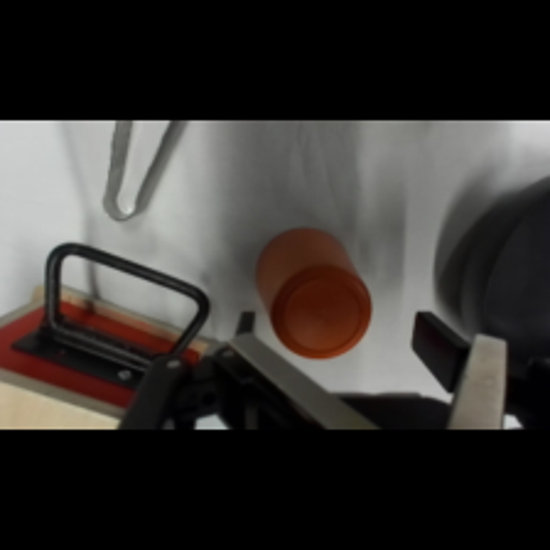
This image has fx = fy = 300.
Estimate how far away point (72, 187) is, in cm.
22.0
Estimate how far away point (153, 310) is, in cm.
24.7
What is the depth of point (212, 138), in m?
0.21
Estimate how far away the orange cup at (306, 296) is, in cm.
17.1
